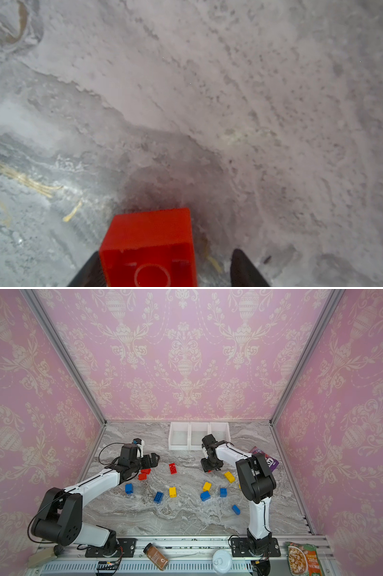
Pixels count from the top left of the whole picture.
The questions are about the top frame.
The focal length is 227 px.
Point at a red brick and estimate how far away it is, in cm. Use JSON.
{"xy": [152, 273], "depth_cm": 7.9}
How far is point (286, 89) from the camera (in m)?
0.084
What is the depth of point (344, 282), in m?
0.102
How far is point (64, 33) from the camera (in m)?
0.084
